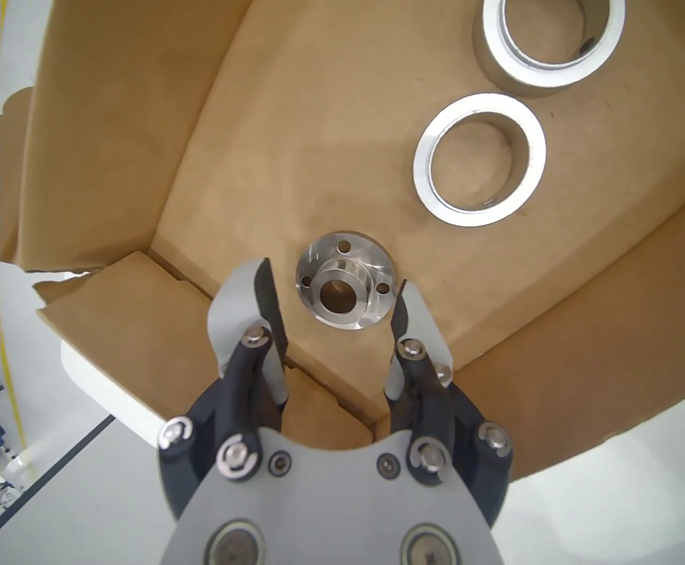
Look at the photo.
Operator: Given the point at x=443, y=295 and the point at x=451, y=493, return the one farther from the camera.
[A] the point at x=443, y=295
[B] the point at x=451, y=493
Robot: [A] the point at x=443, y=295
Operator: Given the flanged metal hub at x=346, y=292 and the point at x=340, y=342, return the one farther from the camera.
[A] the flanged metal hub at x=346, y=292
[B] the point at x=340, y=342
Robot: [B] the point at x=340, y=342
Operator: Given the point at x=164, y=233 and the point at x=457, y=199, return the one farther from the camera.
[A] the point at x=164, y=233
[B] the point at x=457, y=199
Robot: [A] the point at x=164, y=233
Operator: At what distance from the camera does the point at x=294, y=253 appear?
[A] 3.2 inches
[B] 1.7 inches
[C] 5.8 inches
Robot: [C] 5.8 inches
Operator: How far apart are the point at x=451, y=493 and the flanged metal hub at x=346, y=292 in real space, point to point?
[A] 16.0 inches
[B] 7.7 inches
[C] 33.6 inches
[D] 3.7 inches
Robot: [D] 3.7 inches
